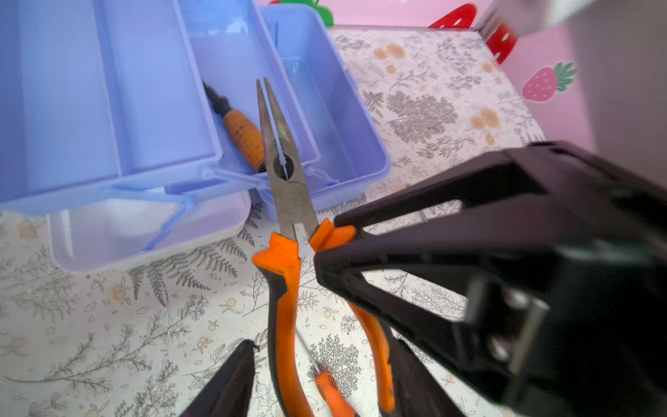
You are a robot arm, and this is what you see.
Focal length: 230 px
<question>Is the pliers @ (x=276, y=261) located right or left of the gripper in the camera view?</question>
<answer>Left.</answer>
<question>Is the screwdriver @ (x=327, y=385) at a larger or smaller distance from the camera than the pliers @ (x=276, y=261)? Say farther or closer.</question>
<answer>Farther.</answer>
